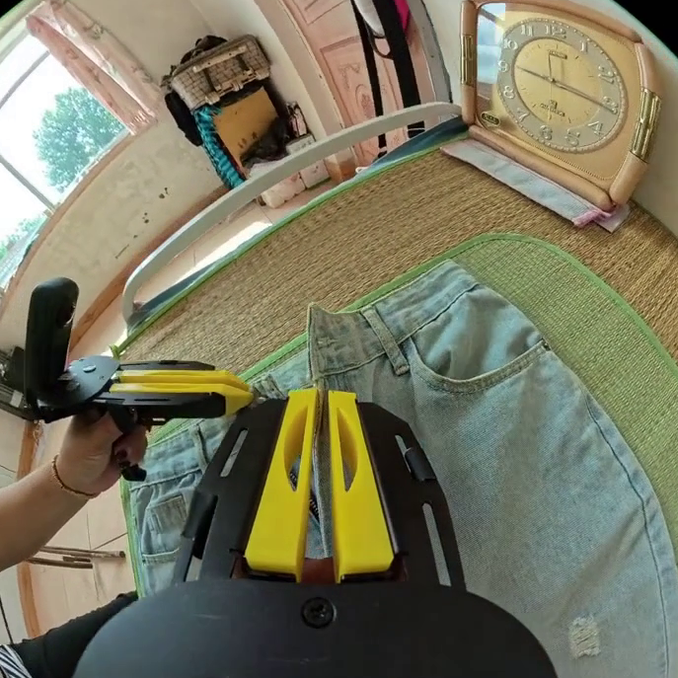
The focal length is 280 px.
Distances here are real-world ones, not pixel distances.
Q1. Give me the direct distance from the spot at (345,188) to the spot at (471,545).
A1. 19.0 in

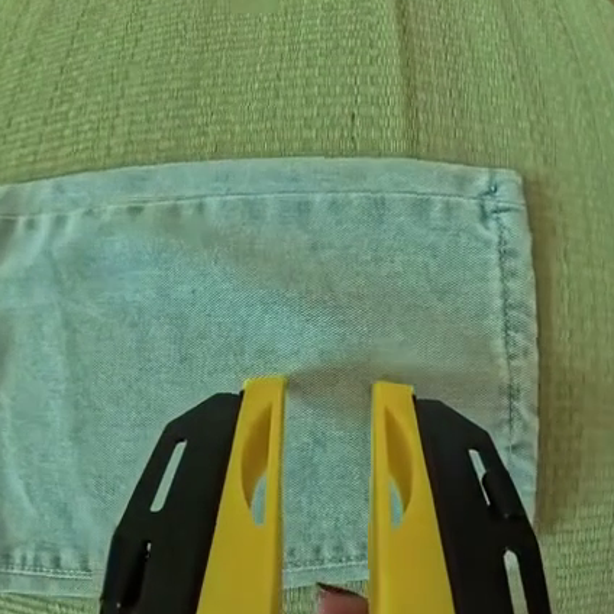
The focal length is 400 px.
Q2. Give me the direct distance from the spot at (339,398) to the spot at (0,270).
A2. 7.4 in

